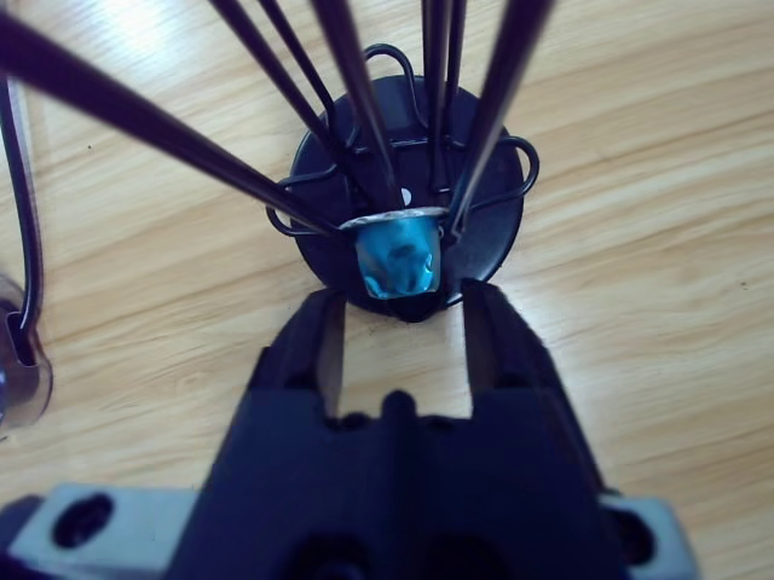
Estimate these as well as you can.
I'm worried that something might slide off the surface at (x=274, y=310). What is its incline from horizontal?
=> roughly 0°
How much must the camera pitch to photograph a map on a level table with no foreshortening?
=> roughly 7°
